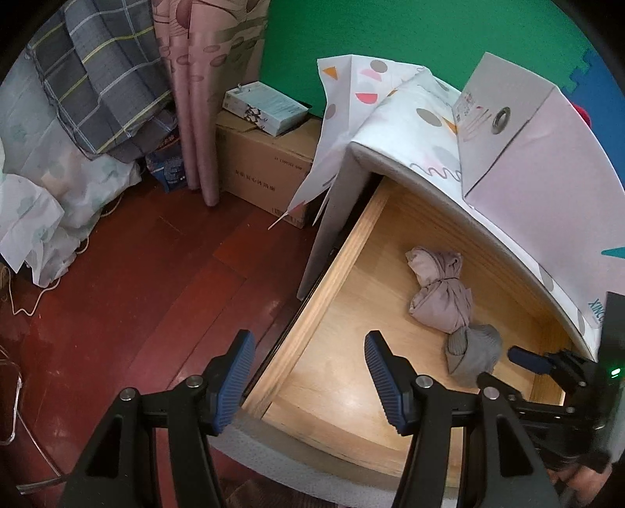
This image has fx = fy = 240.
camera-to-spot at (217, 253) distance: 23 inches
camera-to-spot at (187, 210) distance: 24 inches
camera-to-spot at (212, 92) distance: 12 inches
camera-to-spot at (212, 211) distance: 25 inches
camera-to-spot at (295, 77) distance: 18 inches
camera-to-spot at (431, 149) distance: 6 inches
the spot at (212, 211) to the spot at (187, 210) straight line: 3 inches
